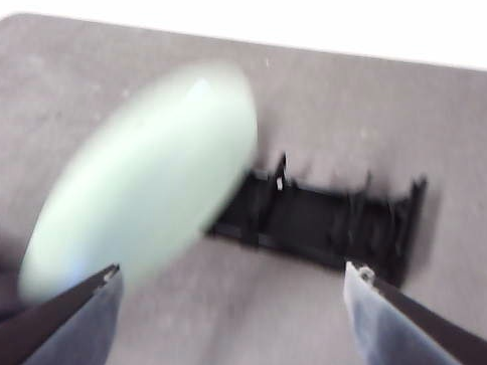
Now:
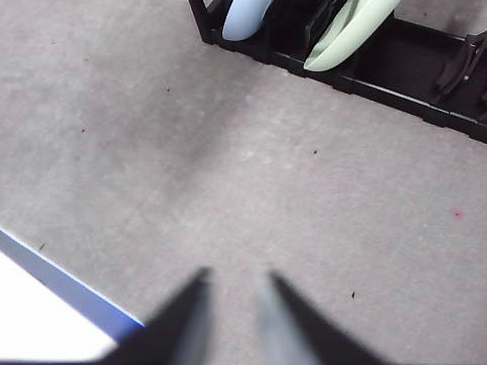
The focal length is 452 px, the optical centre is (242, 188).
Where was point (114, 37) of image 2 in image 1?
[28, 211]
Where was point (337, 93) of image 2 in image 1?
[245, 250]
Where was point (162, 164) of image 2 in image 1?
hidden
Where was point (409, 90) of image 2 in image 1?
[307, 243]
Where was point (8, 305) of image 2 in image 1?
out of view
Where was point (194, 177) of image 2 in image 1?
[115, 351]
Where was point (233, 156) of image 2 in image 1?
[154, 323]
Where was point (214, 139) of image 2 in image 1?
[134, 307]
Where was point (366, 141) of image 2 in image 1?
[277, 293]
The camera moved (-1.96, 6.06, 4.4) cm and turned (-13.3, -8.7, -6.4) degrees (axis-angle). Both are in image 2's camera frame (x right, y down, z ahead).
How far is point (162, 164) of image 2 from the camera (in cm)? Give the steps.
Same point in image 1: hidden, so can't triangulate
Estimated depth ~ 54.0 cm
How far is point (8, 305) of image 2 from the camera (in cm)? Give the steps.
Same point in image 1: out of view, so can't triangulate
Estimated depth ~ 49.5 cm
